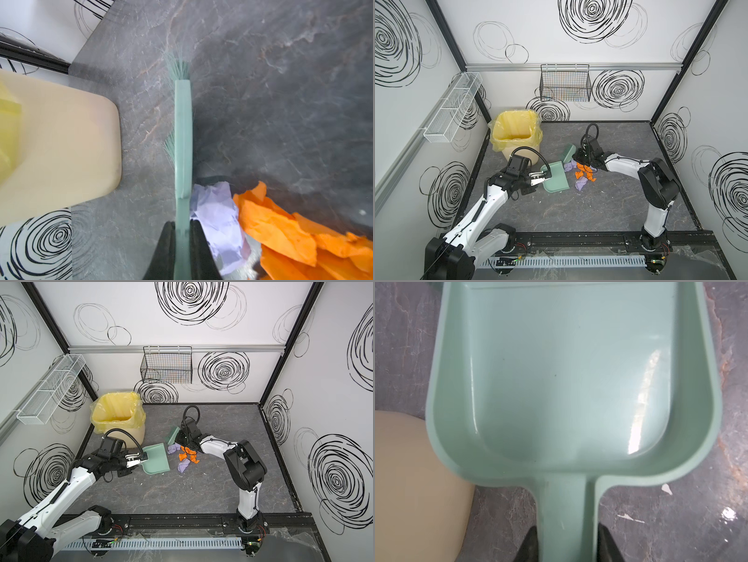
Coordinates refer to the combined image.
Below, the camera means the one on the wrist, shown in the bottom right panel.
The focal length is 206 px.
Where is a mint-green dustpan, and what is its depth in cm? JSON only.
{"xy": [573, 359], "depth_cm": 11.9}
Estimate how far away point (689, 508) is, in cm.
18.6
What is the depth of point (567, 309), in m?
0.120
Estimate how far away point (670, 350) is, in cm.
11.4
